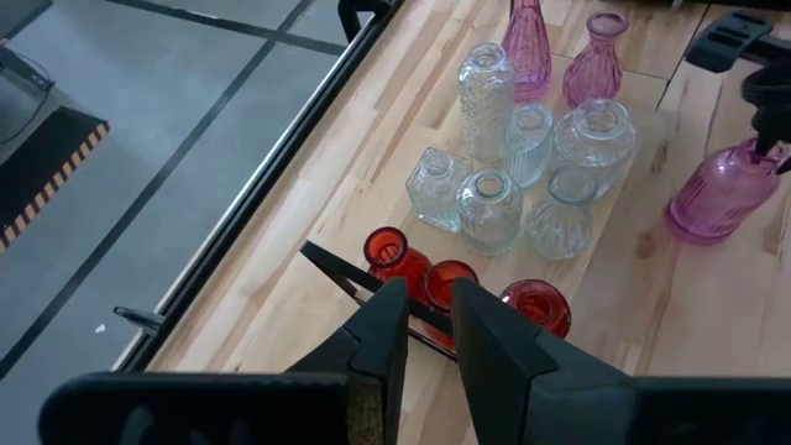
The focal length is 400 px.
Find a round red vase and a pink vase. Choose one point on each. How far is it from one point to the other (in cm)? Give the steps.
Round red vase: pixel (435, 294), depth ≈ 31.4 cm
Pink vase: pixel (591, 78), depth ≈ 42.5 cm
Offset across the image ≈ 27.6 cm
Depth offset = 42.5 - 31.4 = 11.1 cm
Distance = √(offset across the image² + depth offset²) = √(27.6² + 11.1²) = 29.7 cm
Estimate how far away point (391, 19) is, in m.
0.70
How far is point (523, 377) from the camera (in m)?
0.06
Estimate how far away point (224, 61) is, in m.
2.18
